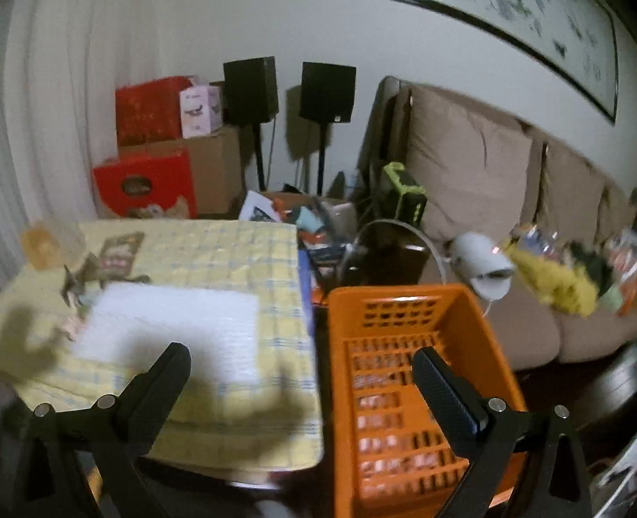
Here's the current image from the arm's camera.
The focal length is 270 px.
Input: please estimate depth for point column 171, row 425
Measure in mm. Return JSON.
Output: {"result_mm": 175}
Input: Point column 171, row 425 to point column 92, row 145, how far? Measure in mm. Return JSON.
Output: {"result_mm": 822}
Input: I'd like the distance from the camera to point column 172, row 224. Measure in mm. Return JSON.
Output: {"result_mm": 437}
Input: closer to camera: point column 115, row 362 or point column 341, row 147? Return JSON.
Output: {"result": "point column 115, row 362"}
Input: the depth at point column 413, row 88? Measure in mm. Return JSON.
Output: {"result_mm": 762}
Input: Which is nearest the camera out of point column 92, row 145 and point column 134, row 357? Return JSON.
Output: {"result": "point column 134, row 357"}
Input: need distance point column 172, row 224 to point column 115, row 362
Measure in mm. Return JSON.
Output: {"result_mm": 312}
